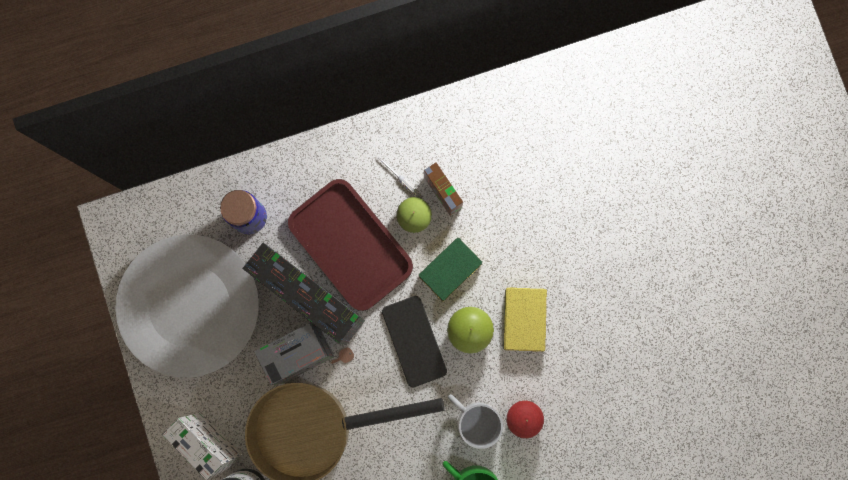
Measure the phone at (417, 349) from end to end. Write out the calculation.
Real span: about 15.1 cm
Edge pixels: (399, 301), (429, 381)
Apparent span = sqrt((429 - 399)^2 + (381 - 301)^2) = 85 px
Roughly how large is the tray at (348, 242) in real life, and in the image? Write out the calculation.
Real span: about 22.1 cm
Edge pixels: (311, 196), (389, 292)
Apparent span = sqrt((389 - 311)^2 + (292 - 196)^2) = 124 px
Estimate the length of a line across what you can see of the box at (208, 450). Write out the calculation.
Real span: about 11.1 cm
Edge pixels: (177, 419), (226, 469)
Apparent span = sqrt((226 - 177)^2 + (469 - 419)^2) = 70 px
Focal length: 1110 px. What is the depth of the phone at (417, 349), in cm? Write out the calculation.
Distance from the camera = focal length * real span / apparent span = 1110 * 15.1 / 85 = 197.2 cm
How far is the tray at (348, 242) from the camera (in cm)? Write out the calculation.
Distance from the camera = focal length * real span / apparent span = 1110 * 22.1 / 124 = 197.8 cm
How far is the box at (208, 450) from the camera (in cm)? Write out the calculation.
Distance from the camera = focal length * real span / apparent span = 1110 * 11.1 / 70 = 176.0 cm
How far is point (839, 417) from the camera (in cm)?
194.6
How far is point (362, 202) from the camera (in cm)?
196.9
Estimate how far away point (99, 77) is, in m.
2.87
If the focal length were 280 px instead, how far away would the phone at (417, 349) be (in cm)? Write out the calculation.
Distance from the camera = focal length * real span / apparent span = 280 * 15.1 / 85 = 49.7 cm
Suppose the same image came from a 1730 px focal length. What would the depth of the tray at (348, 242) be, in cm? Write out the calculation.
Distance from the camera = focal length * real span / apparent span = 1730 * 22.1 / 124 = 308.3 cm
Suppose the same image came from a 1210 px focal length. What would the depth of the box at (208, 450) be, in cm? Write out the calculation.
Distance from the camera = focal length * real span / apparent span = 1210 * 11.1 / 70 = 191.9 cm
